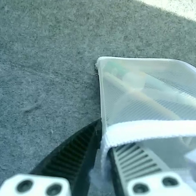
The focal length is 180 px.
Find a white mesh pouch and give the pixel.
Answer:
(157, 98)

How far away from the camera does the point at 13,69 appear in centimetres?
28.9

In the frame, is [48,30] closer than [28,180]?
No

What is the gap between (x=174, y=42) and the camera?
0.949 ft

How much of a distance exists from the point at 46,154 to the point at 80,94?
0.104 meters

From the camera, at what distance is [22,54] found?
0.289 meters

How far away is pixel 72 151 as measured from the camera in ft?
0.346

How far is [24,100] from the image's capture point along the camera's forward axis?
28.9 centimetres

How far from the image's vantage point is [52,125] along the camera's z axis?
28.8 cm

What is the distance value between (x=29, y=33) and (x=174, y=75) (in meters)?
0.224

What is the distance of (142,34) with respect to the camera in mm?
289

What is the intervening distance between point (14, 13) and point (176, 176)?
1.025ft

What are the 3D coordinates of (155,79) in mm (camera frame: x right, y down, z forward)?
(79, -26, 247)

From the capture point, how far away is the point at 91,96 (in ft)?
0.946

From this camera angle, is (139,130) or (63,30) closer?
(139,130)

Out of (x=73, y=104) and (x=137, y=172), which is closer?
(x=137, y=172)

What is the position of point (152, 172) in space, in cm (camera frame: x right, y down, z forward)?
(2.5, 3.4, 8.5)

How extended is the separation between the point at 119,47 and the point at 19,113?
18.4cm
